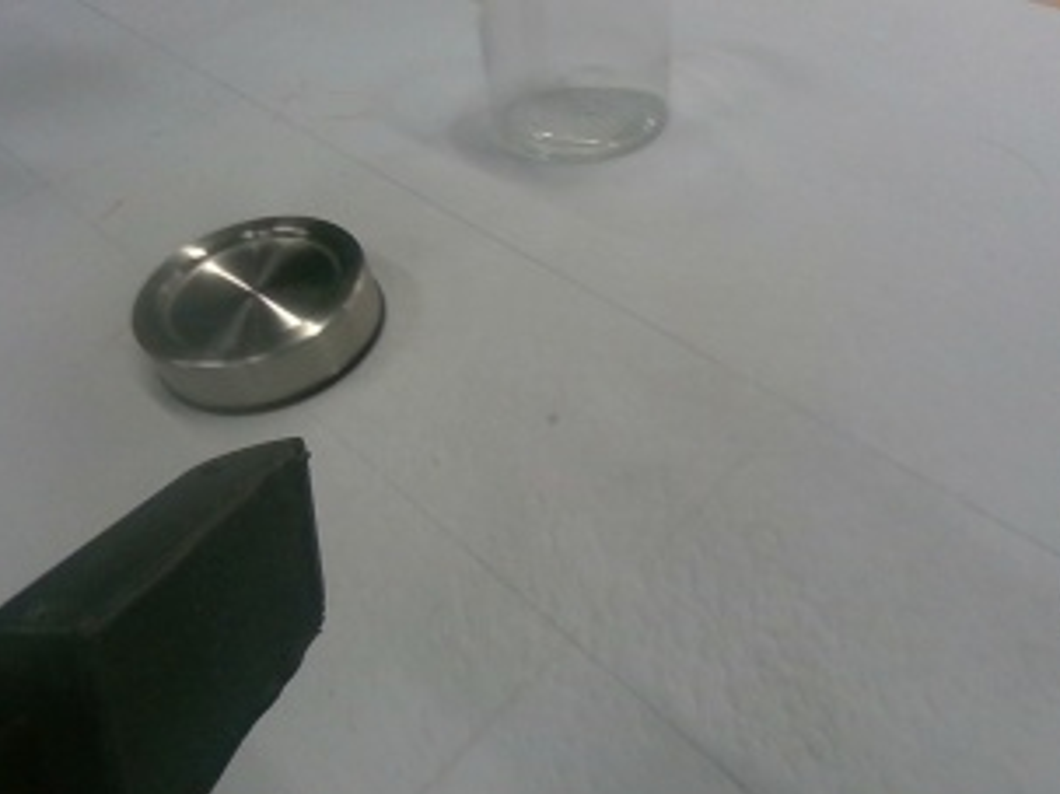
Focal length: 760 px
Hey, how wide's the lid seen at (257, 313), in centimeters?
6.6
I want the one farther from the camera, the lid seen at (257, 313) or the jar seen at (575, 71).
jar
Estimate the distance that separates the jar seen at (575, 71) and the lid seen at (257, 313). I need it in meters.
0.146
